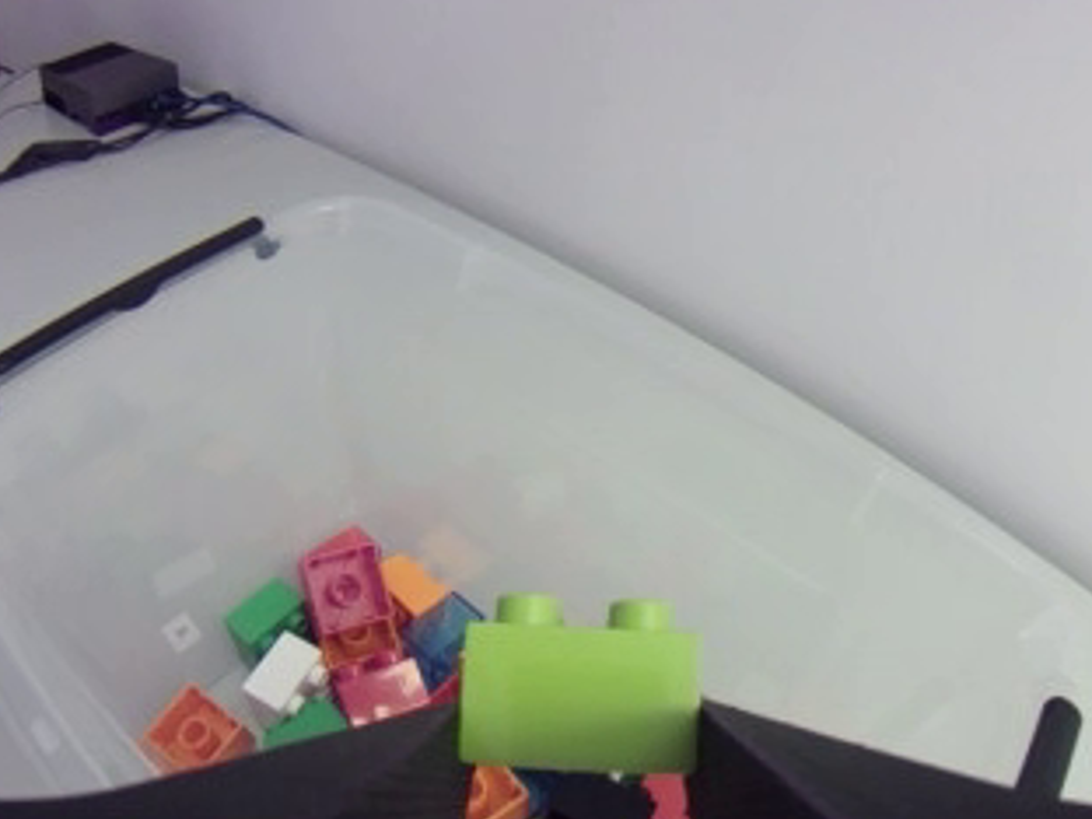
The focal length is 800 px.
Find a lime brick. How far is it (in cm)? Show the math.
Location: (582, 680)
Edge pixels: (458, 677), (699, 691)
Apparent size = sqrt((699 - 458)**2 + (691 - 677)**2) = 241 px
Physical size ~ 3.2 cm
Depth = focal length * physical size / apparent size = 800 * 3.2 / 241 = 10.6 cm
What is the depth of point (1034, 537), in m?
0.456
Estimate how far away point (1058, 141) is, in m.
0.326
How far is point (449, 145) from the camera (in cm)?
60.9
